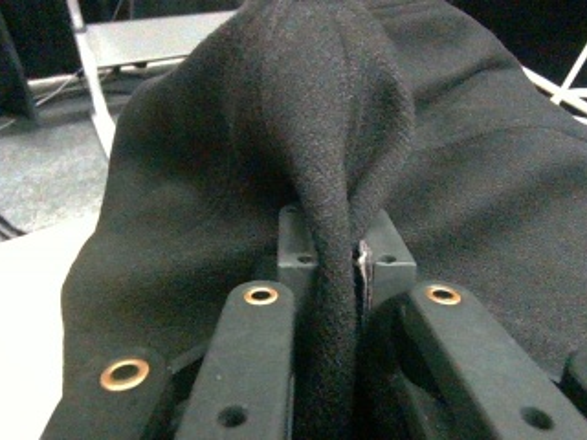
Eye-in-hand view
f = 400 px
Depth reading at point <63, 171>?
Approximately 140.0 centimeters

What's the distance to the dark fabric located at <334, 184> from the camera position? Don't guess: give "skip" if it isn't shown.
Approximately 8.6 centimeters

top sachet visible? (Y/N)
N

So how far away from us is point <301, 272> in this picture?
Approximately 8.1 centimeters

